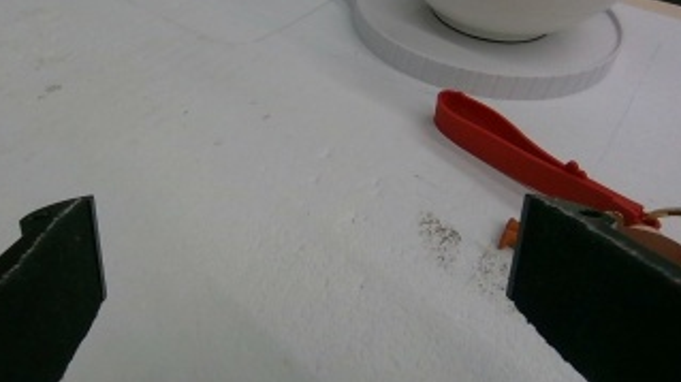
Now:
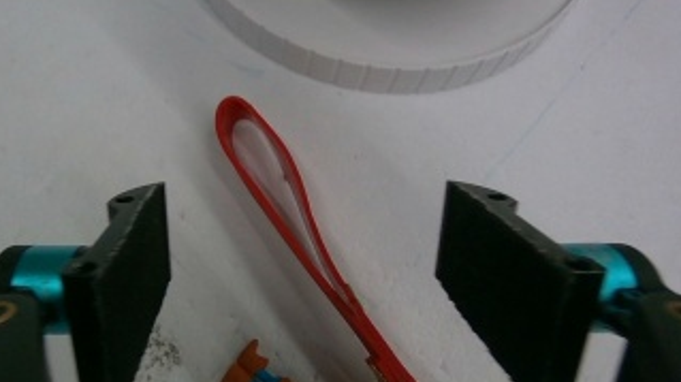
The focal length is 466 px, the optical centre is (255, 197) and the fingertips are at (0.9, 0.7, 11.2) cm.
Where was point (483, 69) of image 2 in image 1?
[575, 82]
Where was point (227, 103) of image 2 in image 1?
[445, 93]
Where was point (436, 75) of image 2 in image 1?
[540, 83]
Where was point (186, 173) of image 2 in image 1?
[417, 142]
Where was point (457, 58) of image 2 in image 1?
[556, 72]
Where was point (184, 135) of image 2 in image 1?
[406, 124]
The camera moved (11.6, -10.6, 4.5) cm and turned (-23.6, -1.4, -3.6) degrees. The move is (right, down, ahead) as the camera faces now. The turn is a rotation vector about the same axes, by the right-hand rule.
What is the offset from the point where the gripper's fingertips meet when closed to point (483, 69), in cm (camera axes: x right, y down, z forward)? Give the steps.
Same point in image 1: (575, 82)
Lens distortion: small
Without the rotation = (575, 82) rotated by (23.6, 1.4, 3.6) degrees = (678, -137)
Disparity in y = -137 - 69 = -206 px
Pixels from centre = -137 - 197 = -334 px
Depth = (focal length * move down - pixels from centre * move ahead) / disparity = (466 * (-10.6) - (-334) * 4.5) / (-206) = (-4939.6 - (-1503)) / (-206) = -3436.6 / (-206) = 16.7 cm
Right of the camera = (x - centre x) * depth / focal length = (483 - 255) * 16.7 / 466 = 8.2 cm
Down from the camera = (y - centre y) * depth / focal length = (69 - 197) * 16.7 / 466 = -4.6 cm
From the fingertips = (right, down, depth) - fingertips = (8.2, -4.6, 16.7) - (0.9, 0.7, 11.2) = (7.3, -5.3, 5.5) cm
Between the fingers? no
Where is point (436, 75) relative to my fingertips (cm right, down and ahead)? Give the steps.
Same point in image 1: (540, 83)
Lens distortion: small
Without the rotation = (540, 83) rotated by (23.6, 1.4, 3.6) degrees = (634, -138)
Disparity in y = -138 - 75 = -213 px
Pixels from centre = -138 - 197 = -335 px
Depth = (focal length * move down - pixels from centre * move ahead) / disparity = (466 * (-10.6) - (-335) * 4.5) / (-213) = (-4939.6 - (-1507.5)) / (-213) = -3432.1 / (-213) = 16.1 cm
Right of the camera = (x - centre x) * depth / focal length = (436 - 255) * 16.1 / 466 = 6.3 cm
Down from the camera = (y - centre y) * depth / focal length = (75 - 197) * 16.1 / 466 = -4.2 cm
From the fingertips = (right, down, depth) - fingertips = (6.3, -4.2, 16.1) - (0.9, 0.7, 11.2) = (5.4, -4.9, 4.9) cm
Between the fingers? no
